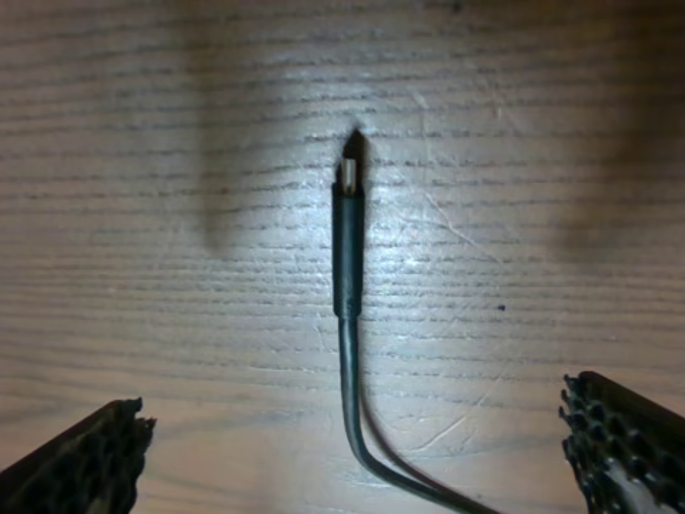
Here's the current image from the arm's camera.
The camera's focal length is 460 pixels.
The segment joining the surface at <443, 113> and the surface at <179, 480> has a length of eighteen centimetres.
The surface at <14, 460> sits twenty centimetres from the camera.
Of the pair the surface at <498, 67> and the surface at <374, 467>, the one farther out is the surface at <374, 467>.
The estimated distance from the surface at <498, 67> to the surface at <358, 473> is fifteen centimetres.
The image puts the surface at <179, 480> at a depth of nineteen centimetres.
The image puts the surface at <640, 26> at a depth of seven centimetres.
